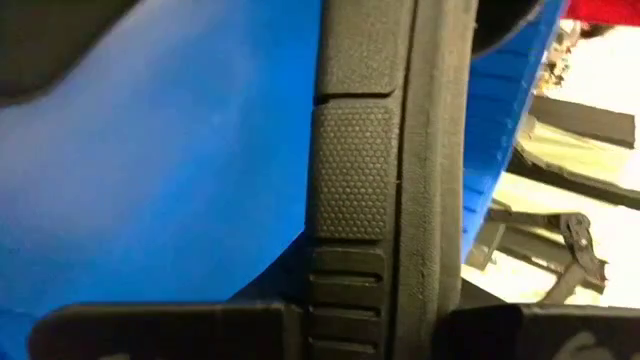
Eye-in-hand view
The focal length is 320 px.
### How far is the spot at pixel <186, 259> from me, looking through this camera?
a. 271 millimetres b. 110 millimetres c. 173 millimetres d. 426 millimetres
a

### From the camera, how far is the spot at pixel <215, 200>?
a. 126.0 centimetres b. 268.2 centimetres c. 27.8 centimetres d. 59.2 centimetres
c

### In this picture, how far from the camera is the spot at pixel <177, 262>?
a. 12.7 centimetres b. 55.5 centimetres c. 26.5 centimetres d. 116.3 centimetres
c

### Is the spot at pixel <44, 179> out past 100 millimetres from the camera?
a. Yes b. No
a

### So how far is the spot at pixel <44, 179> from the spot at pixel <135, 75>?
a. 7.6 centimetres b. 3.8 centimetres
a

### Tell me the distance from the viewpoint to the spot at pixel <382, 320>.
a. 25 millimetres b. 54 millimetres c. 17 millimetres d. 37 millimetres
b

